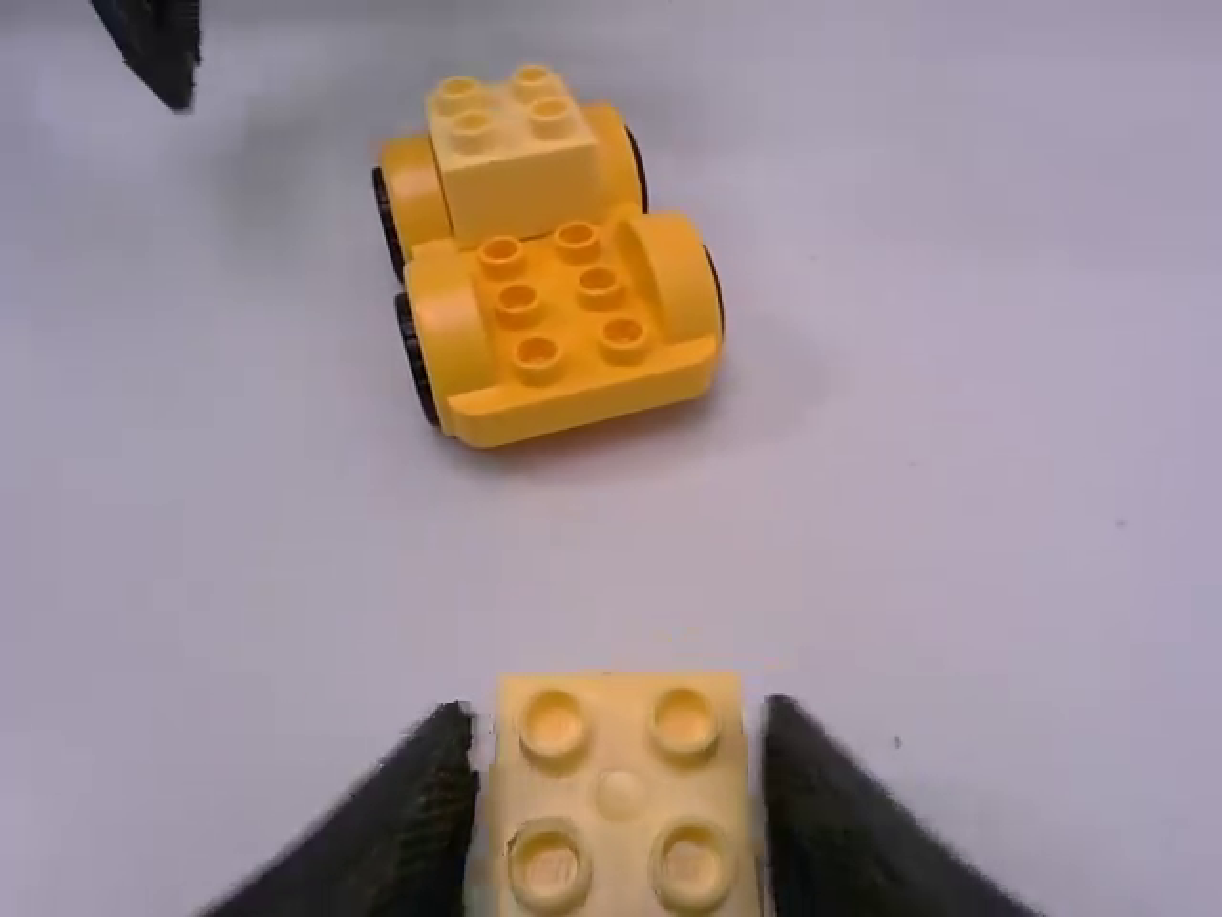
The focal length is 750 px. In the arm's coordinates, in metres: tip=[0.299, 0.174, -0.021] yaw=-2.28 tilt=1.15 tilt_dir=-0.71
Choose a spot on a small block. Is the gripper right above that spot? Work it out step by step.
Small block: pixel (621, 841)
Where the gripper would land: (619, 745)
Error right in the picture ≈ 0.001 m
Error up in the picture ≈ -0.011 m
Picture right, in the arm's axes = (cos(yaw), sin(yaw)) = (cos(-2.28), sin(-2.28)) = (-0.651, -0.759)
Picture up, in the arm's axes = (-sin(yaw), cos(yaw)) = (0.759, -0.651)
Move = error right * picture right + error up * picture up = 0.001 * (-0.651, -0.759) + (-0.011) * (0.759, -0.651) = (-0.009, 0.006) m
Goal = tip + move = (0.299, 0.174) + (-0.009, 0.006) = (0.290, 0.180) m
Length of the move = sqrt((-0.009)^2 + 0.006^2) = 0.011 m
Lined up (within 0.02 m)? 0.011 < 0.02, so yes
